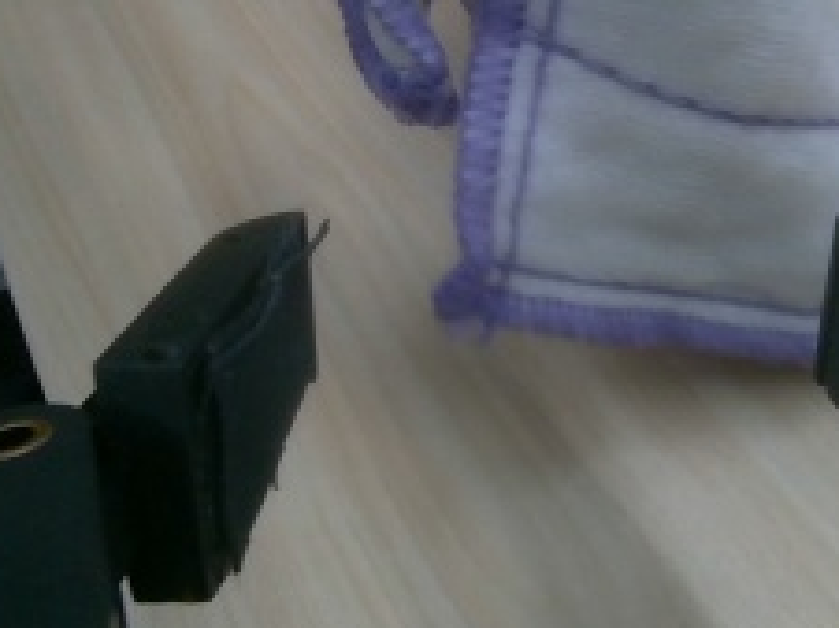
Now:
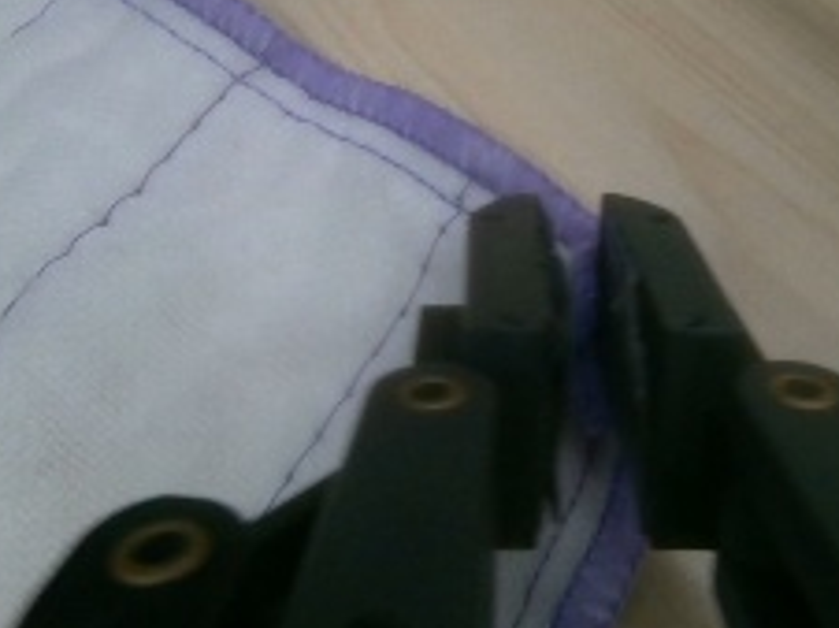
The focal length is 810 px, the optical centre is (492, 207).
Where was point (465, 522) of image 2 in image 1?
on the gripper
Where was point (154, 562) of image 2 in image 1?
on the gripper
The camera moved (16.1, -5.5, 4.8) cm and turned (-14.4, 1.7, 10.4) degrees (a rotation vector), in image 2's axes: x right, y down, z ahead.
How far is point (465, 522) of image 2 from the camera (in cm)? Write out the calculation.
In image 1: it moves with the camera, so can't triangulate
Estimated depth ≈ 5.4 cm
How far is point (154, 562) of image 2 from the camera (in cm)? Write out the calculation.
In image 1: it moves with the camera, so can't triangulate
Estimated depth ≈ 5.6 cm
